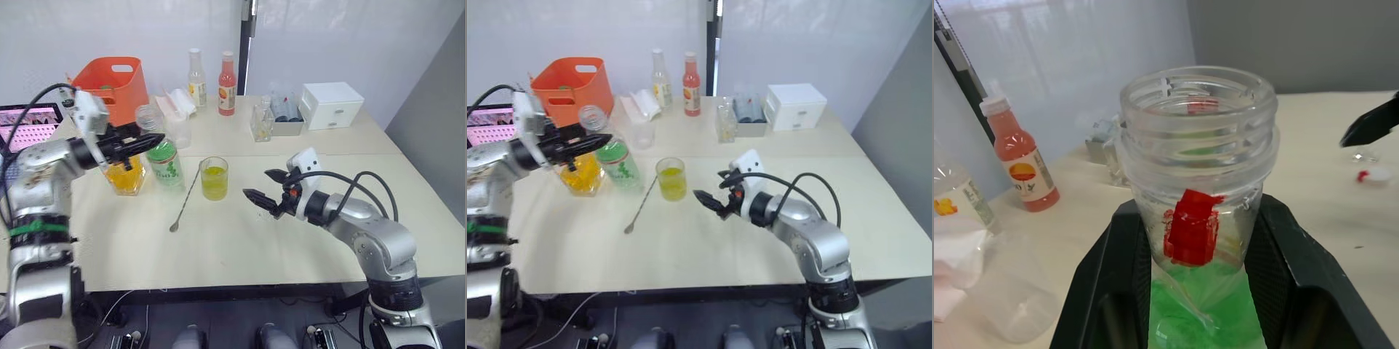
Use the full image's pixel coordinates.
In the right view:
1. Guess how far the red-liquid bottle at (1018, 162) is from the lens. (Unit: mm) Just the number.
461
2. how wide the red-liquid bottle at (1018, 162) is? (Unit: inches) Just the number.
2.3
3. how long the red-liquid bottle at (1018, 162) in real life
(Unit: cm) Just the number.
20.3
